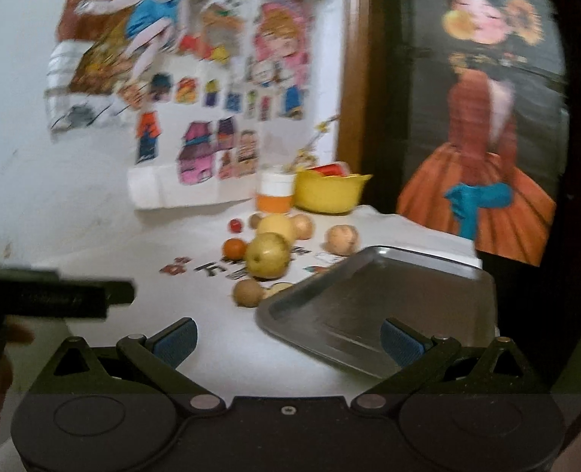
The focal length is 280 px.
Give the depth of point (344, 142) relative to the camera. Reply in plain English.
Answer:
Depth: 79.2 centimeters.
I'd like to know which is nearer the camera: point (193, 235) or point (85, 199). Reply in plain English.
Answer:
Point (85, 199) is closer to the camera.
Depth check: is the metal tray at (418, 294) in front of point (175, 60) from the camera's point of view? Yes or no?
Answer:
Yes
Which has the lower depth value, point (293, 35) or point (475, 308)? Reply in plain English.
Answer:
Point (475, 308), I think.
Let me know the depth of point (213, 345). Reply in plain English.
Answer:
Somewhere near 20.1 centimeters.
